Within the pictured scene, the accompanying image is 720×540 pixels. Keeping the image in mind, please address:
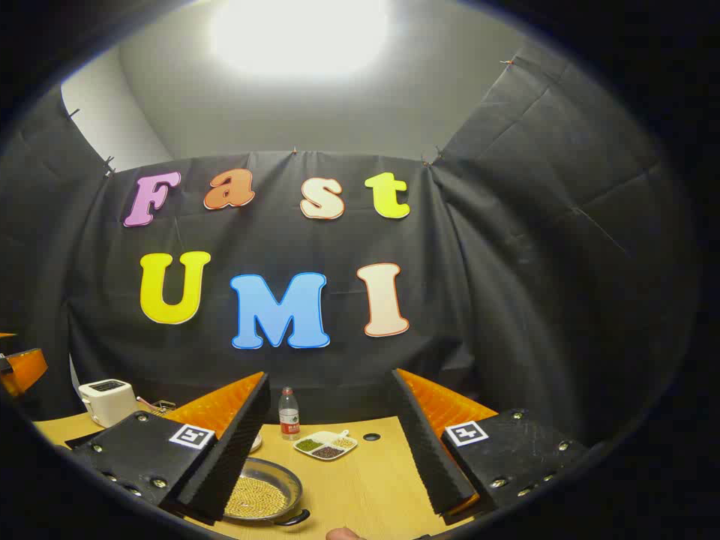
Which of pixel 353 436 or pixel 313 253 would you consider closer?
pixel 353 436

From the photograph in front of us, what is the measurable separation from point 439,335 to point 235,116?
2771 mm

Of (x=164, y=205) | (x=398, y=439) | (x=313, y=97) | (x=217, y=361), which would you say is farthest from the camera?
(x=313, y=97)

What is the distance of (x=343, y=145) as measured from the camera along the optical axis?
236.9 centimetres

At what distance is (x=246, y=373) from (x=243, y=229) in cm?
63.4

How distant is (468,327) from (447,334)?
3.56 inches

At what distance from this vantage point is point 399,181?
1.089m

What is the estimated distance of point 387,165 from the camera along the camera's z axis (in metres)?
1.124

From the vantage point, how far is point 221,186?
897 millimetres

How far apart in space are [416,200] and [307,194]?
19.53 inches

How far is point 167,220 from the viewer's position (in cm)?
78.2

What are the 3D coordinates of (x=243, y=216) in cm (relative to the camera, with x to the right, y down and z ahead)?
(-47.1, -25.5, 88.0)

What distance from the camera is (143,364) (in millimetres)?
584

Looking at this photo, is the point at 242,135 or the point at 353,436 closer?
the point at 353,436

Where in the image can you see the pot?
[260, 493]

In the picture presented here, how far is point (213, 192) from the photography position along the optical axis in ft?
2.883

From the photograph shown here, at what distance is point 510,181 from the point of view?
2.053ft

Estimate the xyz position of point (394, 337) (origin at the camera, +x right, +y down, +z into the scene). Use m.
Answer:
(0.134, 0.282, 0.852)
